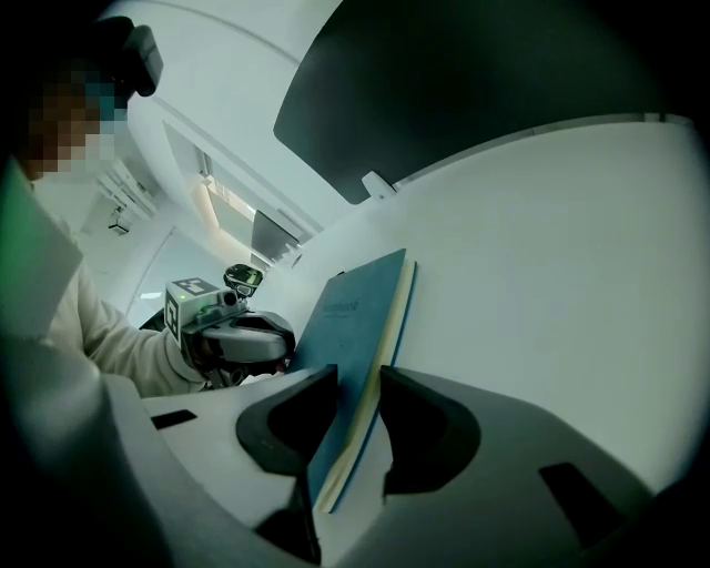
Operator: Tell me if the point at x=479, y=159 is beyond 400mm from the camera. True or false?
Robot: False
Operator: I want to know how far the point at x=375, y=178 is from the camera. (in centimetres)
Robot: 26.4cm
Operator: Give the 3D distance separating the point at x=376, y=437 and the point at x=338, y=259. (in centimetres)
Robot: 26.3cm
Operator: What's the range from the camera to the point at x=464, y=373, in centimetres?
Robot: 7.6cm
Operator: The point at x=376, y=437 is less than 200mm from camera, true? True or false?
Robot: True
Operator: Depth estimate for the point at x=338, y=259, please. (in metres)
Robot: 0.300m
